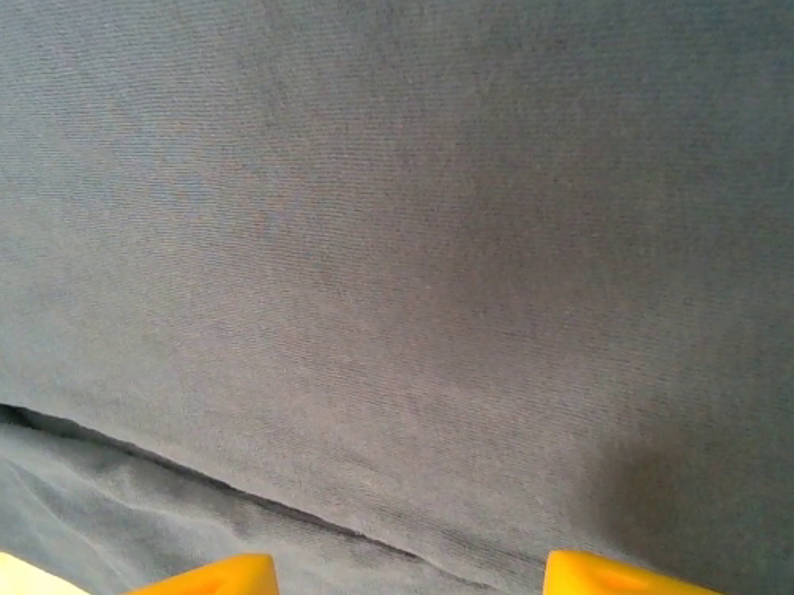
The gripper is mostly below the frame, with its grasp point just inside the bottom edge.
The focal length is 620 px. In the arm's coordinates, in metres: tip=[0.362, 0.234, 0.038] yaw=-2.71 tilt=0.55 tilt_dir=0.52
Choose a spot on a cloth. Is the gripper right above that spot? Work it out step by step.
Cloth: at (453, 207)
Spot straight below the gripper: (481, 487)
Offset right in the image ≈ -0.006 m
Offset up in the image ≈ 0.051 m
Image right, in the arm's axes = (cos(yaw), sin(yaw)) = (cos(-2.71), sin(-2.71)) = (-0.908, -0.418)
Image up, in the arm's axes = (-sin(yaw), cos(yaw)) = (0.418, -0.908)
Move = offset right × image right + offset up × image up = -0.006 × (-0.908, -0.418) + 0.051 × (0.418, -0.908) = (0.027, -0.044) m
Target = tip + move = (0.362, 0.234) + (0.027, -0.044) = (0.389, 0.190) m
Length of the move = √(0.027² + (-0.044)²) = 0.052 m
Lined up (within 0.02 m)? 0.052 ≥ 0.02, so no
